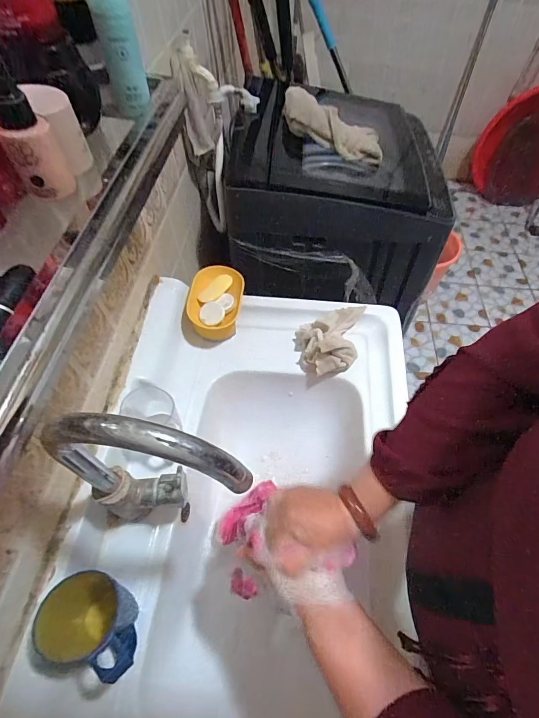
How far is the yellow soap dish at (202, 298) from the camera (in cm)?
69.9
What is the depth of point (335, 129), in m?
0.816
